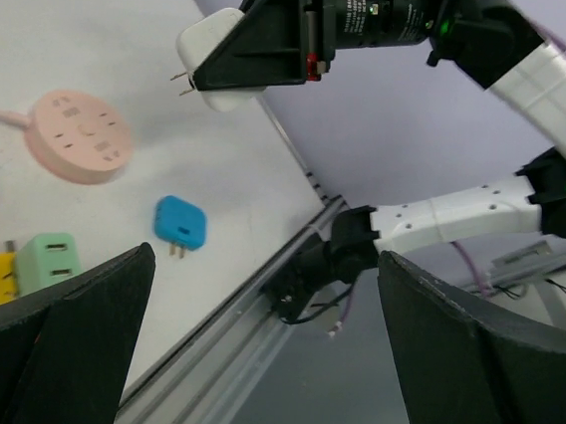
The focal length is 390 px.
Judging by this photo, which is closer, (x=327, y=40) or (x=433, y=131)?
(x=327, y=40)

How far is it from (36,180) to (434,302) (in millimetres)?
394

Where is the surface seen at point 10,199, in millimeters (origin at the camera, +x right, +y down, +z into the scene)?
(-246, -11, 346)

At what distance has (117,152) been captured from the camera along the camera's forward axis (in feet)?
1.409

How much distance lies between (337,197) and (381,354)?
0.335 meters

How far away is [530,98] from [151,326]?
418 millimetres

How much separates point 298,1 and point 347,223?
33.0 cm

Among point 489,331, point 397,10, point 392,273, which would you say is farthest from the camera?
point 397,10

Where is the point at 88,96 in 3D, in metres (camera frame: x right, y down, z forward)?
(-0.215, -0.128, 0.426)

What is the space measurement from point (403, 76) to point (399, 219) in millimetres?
353

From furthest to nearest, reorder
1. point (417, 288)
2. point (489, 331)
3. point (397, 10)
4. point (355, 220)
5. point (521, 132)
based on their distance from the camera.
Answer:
point (521, 132) > point (355, 220) > point (397, 10) > point (417, 288) > point (489, 331)

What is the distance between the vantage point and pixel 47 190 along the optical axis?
376 mm

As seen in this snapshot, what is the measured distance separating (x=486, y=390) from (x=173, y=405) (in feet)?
1.221

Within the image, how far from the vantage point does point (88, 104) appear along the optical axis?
1.386 ft

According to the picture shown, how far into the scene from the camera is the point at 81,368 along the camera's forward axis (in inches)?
3.77

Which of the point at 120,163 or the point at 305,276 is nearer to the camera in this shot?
the point at 120,163

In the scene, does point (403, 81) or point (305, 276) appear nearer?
point (305, 276)

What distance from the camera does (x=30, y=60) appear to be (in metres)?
0.424

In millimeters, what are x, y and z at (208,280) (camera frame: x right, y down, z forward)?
(-91, 84, 480)

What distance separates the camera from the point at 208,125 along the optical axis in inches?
24.40

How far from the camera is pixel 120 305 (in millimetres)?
118

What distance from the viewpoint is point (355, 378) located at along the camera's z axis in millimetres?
615

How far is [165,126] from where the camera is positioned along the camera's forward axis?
1.784 feet
